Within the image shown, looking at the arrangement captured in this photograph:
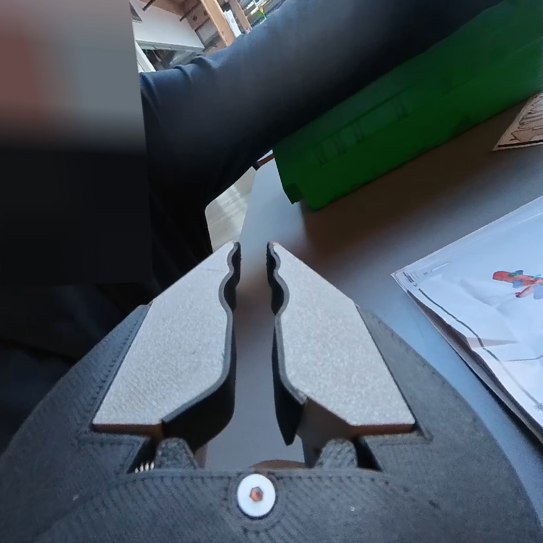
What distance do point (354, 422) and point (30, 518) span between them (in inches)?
2.26

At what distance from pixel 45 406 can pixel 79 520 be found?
2.8cm

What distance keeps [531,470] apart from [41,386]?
30.9 centimetres

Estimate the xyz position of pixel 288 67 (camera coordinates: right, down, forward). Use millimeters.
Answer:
(16, -205, 326)

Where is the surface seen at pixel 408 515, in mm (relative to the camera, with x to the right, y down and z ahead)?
(20, 36, 48)

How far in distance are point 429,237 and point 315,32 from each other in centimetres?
22.1

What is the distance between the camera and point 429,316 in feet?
0.693

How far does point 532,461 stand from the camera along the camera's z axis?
0.133m

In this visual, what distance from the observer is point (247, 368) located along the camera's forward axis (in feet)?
0.872

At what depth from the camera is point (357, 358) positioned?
0.080 metres

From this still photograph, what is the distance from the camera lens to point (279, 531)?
46mm

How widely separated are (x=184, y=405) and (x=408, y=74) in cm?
38.8

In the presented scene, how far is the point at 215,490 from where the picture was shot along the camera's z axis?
0.162 ft

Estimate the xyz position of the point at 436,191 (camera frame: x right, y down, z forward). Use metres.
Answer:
(0.156, -0.076, 0.314)

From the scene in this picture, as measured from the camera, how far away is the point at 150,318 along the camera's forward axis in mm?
89

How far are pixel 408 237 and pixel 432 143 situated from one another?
0.162 meters

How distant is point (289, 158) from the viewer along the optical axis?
1.259 feet

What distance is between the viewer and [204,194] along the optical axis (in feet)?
1.254
